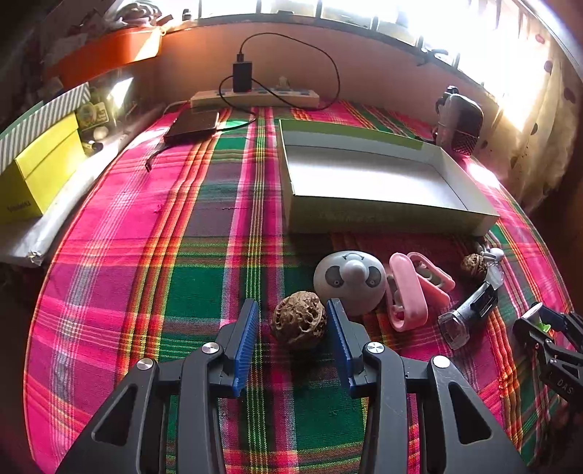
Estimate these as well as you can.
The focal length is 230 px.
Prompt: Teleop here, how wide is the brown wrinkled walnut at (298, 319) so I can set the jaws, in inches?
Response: 1.1 in

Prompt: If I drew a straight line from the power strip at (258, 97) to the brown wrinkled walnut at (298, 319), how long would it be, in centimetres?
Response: 41.7 cm

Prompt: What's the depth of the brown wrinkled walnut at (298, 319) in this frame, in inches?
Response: 4.0 in

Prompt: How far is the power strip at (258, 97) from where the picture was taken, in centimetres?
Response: 35.8 cm

